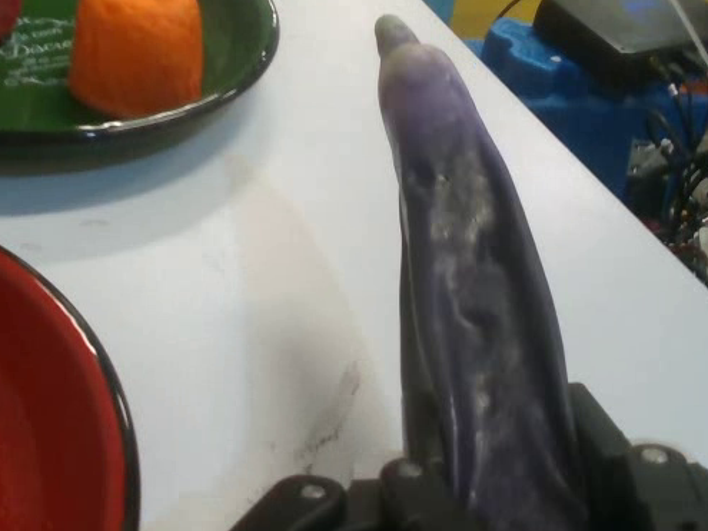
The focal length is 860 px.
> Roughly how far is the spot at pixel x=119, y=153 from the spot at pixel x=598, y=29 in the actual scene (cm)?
Around 71.5 centimeters.
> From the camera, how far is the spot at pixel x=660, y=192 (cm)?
Around 74.6 centimeters.
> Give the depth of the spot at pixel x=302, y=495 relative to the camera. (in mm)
Around 135 millimeters.
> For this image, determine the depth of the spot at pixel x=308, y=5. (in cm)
Around 50.5 centimeters.
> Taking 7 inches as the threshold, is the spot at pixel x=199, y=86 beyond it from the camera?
Yep.
